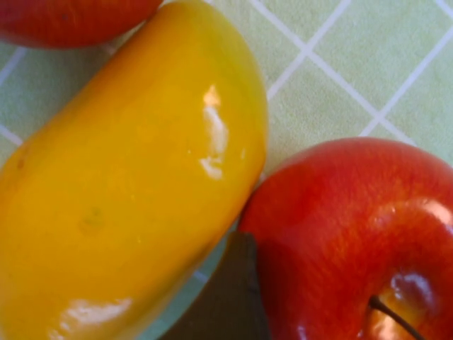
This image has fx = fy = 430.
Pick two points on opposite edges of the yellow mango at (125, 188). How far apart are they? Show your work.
Physical span: about 5.7 cm
Edges: (54, 117), (199, 262)
Span in the image = sqrt((199 - 54)^2 + (262 - 117)^2) = 205 px
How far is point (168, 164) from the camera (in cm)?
10.9
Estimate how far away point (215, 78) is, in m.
0.114
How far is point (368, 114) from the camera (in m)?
0.163
